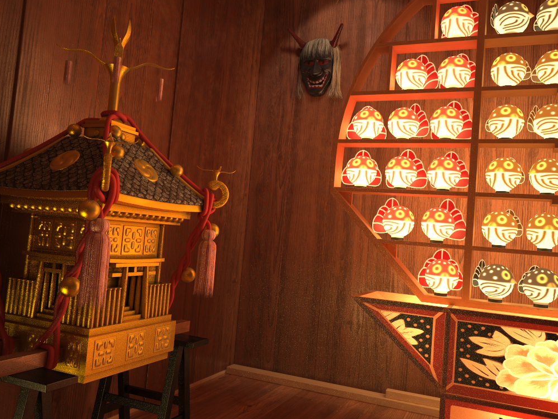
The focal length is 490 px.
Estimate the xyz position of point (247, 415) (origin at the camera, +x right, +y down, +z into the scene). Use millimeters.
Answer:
(-144, 958, 2311)

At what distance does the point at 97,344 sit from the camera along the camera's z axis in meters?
1.39

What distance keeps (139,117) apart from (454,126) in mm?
1366

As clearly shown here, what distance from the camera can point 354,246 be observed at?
281cm

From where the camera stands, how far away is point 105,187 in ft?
4.18

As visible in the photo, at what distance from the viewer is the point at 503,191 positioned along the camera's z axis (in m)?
1.95

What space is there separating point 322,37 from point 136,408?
2.28 metres

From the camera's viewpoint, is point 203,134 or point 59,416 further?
point 203,134

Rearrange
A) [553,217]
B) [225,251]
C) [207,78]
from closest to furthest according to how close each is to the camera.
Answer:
1. [553,217]
2. [207,78]
3. [225,251]

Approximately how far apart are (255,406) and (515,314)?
1.30 m

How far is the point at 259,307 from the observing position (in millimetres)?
3038

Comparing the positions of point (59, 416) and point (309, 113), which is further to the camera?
point (309, 113)

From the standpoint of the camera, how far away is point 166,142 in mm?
2393

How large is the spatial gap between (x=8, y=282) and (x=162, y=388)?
1138 millimetres

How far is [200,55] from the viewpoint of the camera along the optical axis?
8.53 ft

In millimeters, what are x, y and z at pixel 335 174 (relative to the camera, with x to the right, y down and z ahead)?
(258, -159, 2240)

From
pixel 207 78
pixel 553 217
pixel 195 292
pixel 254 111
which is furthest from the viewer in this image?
pixel 254 111

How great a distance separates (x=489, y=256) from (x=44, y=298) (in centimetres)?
204

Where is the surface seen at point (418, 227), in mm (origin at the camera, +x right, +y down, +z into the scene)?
(768, 100, 2663)

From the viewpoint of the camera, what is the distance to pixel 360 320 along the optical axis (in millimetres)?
2760

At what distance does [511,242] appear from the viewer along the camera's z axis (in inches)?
96.6

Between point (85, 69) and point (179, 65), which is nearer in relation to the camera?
point (85, 69)

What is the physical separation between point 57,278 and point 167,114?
3.57 feet
